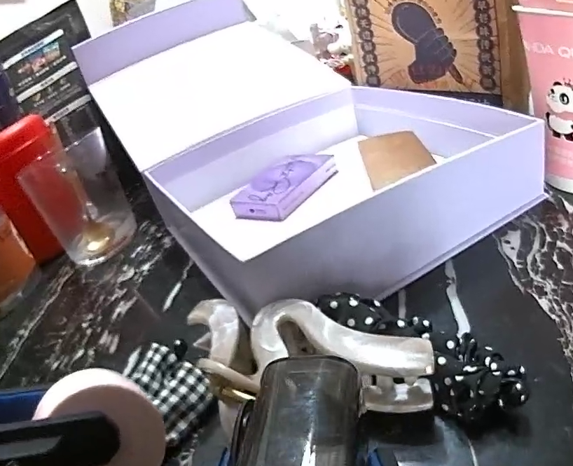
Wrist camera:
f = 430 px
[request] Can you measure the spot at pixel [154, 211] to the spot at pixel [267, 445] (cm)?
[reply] 37.1cm
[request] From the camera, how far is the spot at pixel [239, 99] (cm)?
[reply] That's 40.6cm.
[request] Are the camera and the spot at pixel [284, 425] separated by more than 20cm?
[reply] No.
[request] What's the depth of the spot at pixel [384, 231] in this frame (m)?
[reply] It's about 0.204m away.
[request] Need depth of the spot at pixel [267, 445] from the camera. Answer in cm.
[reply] Roughly 8.8cm.
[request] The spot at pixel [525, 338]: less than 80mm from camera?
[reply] No.
